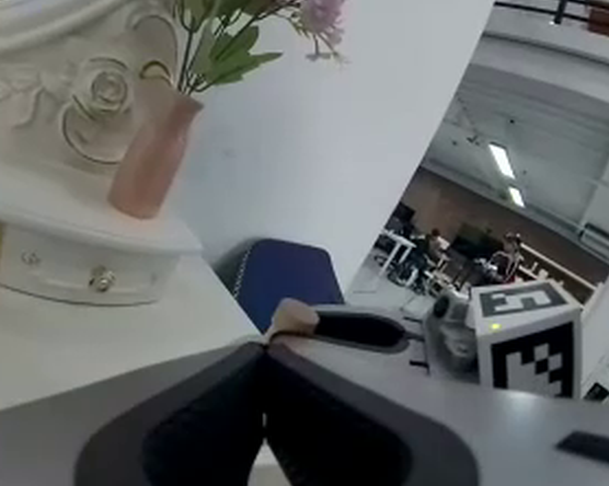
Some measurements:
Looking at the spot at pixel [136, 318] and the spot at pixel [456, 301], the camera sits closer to the spot at pixel [456, 301].
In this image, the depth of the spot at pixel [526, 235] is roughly 515.2 centimeters.
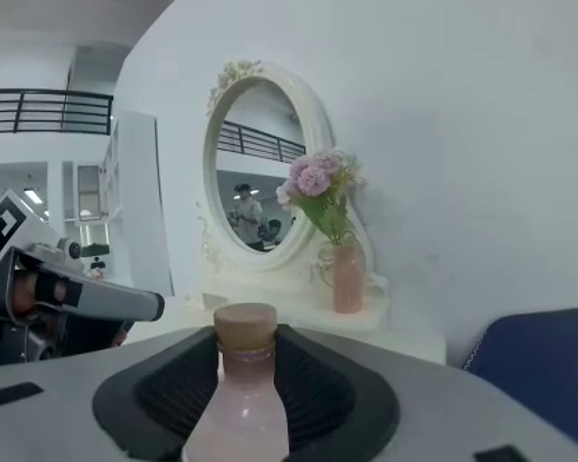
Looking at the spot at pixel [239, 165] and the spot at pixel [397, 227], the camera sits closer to the spot at pixel [397, 227].
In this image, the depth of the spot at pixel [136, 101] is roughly 141.6 centimeters.
